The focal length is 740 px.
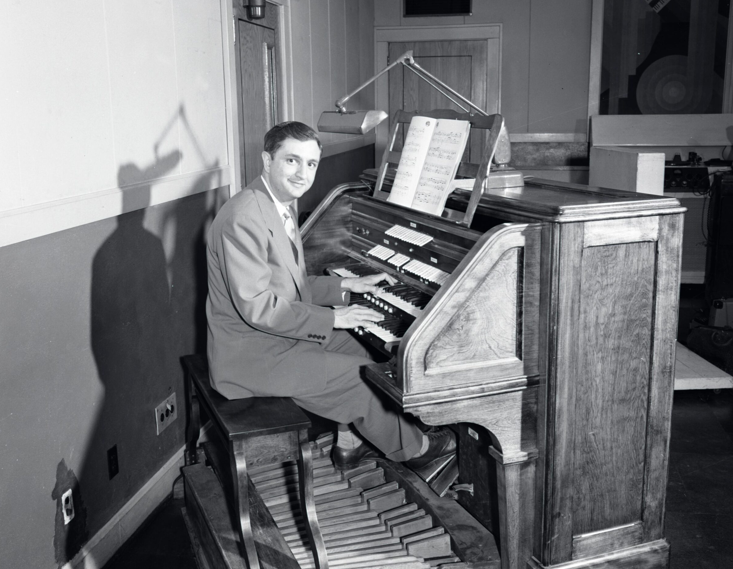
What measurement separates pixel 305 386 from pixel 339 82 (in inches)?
156

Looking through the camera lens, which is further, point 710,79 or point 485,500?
point 710,79

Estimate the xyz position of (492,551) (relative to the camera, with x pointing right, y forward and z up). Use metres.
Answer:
(0.41, 2.40, -0.87)

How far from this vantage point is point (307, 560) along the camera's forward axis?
2398mm

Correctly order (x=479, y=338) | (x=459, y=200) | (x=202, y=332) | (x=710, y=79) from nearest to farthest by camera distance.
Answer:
(x=479, y=338) → (x=459, y=200) → (x=202, y=332) → (x=710, y=79)

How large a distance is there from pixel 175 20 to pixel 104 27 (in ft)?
1.84

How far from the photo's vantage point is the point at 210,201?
11.2ft

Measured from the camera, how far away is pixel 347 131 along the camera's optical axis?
9.60ft

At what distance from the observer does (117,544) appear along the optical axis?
2678 millimetres

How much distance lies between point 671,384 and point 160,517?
6.50ft

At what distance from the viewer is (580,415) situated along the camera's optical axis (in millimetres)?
2225

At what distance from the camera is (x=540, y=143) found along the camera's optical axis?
7.47 meters

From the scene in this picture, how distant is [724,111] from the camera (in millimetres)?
7171

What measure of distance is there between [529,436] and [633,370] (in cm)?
38

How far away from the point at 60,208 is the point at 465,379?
1.31 metres

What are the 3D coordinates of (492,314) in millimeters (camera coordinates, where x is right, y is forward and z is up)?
(357, 2104, -85)

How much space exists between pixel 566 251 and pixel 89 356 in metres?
1.57

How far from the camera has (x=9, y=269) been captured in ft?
6.68

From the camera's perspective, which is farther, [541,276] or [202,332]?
[202,332]

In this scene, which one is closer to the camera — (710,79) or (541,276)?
(541,276)

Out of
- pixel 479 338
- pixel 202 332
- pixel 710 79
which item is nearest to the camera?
pixel 479 338

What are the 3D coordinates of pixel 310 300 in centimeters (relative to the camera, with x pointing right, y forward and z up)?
(-21, 274, -6)

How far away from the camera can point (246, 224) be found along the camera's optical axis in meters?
2.38
